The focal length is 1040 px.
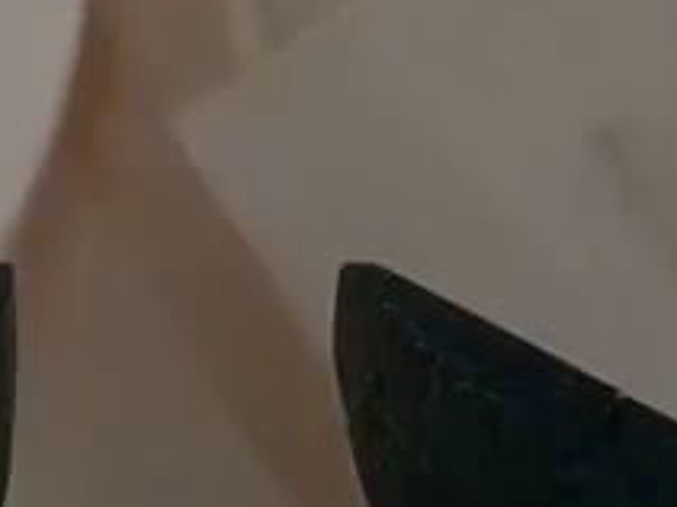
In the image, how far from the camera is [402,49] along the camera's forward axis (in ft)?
0.487

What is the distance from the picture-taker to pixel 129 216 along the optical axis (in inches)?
5.59

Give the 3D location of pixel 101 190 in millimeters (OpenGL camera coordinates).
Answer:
(-33, 9, -142)

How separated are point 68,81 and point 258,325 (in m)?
0.043

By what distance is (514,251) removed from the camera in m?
0.148

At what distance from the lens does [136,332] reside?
14.1 cm

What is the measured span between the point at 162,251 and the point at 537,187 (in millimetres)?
51

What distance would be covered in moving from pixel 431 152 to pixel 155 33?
4.2 cm

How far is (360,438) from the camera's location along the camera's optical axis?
0.344 feet

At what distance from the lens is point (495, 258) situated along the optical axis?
0.147 metres

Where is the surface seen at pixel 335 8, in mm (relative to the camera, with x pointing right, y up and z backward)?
(-1, 35, -148)

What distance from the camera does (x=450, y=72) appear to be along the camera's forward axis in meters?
0.149

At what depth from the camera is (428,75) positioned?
0.148 metres

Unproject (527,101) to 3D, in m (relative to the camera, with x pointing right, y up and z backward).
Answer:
(0.025, 0.021, -0.150)

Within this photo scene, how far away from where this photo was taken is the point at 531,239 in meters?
0.148
